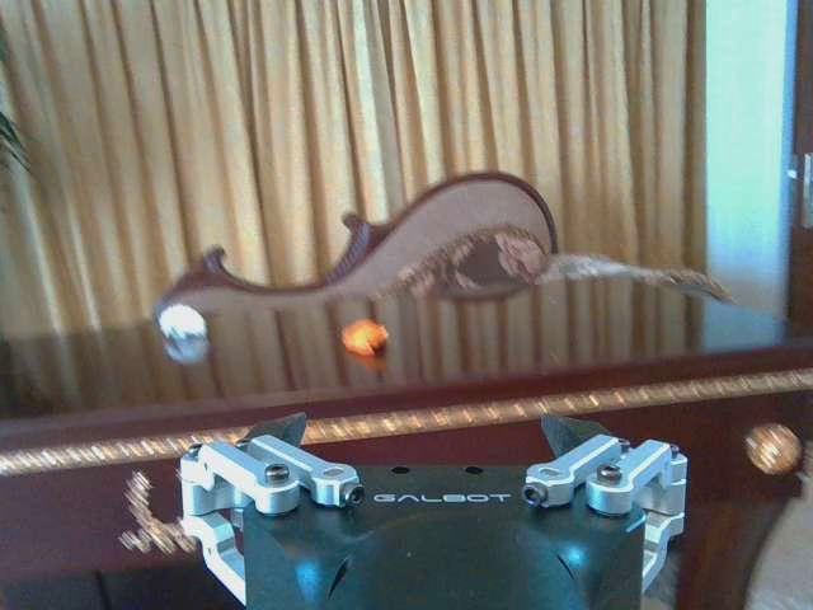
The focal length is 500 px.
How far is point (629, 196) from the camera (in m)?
2.488
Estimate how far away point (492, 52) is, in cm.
241.8
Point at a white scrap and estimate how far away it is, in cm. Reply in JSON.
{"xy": [183, 323], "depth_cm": 70.1}
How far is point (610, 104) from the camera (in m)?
2.461
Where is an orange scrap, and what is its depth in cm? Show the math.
Pixel: (367, 336)
Opposite edges: (342, 338), (388, 338)
Size in the image = 388 - 342 = 46 px
True size ≈ 5.2 cm
Distance = focal length · true size / size in the image = 500 · 5.2 / 46 = 56.5 cm
